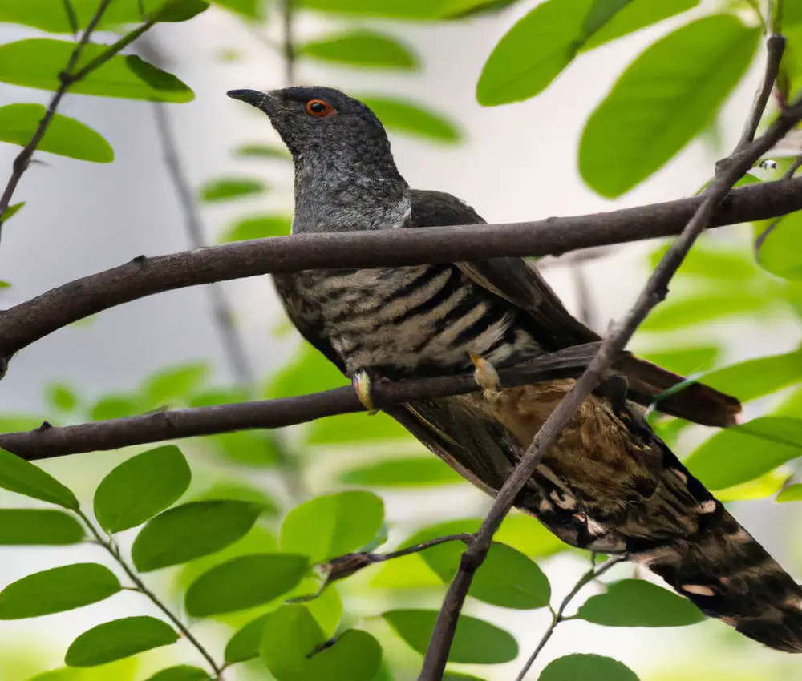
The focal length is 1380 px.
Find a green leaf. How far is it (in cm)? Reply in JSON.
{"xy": [664, 101], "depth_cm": 34.1}
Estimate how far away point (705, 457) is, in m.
0.344
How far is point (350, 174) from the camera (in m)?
0.441
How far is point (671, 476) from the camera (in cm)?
38.6
